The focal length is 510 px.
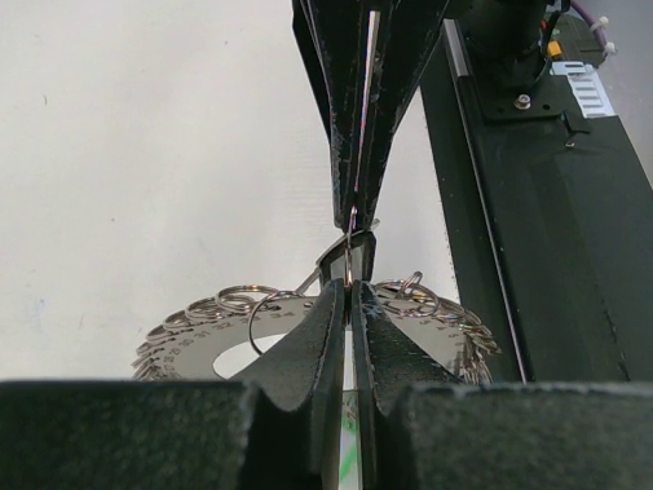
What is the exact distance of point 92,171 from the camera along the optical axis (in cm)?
43.2

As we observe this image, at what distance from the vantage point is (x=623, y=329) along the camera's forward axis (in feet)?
1.09

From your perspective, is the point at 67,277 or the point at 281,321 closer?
the point at 281,321

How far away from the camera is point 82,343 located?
358 millimetres

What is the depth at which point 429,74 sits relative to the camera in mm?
471

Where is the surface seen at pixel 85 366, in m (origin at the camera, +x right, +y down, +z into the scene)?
(-0.161, 0.082, 0.350)

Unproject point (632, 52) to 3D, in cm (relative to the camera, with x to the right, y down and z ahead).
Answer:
(29.2, -18.4, 46.1)

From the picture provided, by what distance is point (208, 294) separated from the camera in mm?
370

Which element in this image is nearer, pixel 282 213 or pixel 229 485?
pixel 229 485

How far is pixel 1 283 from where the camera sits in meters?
0.39

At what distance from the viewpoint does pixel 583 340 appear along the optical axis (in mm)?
333

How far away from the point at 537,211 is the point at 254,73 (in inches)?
11.19

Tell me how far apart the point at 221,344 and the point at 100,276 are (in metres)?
0.22

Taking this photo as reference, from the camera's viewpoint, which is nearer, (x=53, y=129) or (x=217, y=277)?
(x=217, y=277)

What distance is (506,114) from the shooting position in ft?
1.39

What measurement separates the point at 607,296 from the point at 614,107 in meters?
0.19

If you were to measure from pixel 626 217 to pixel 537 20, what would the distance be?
181 mm
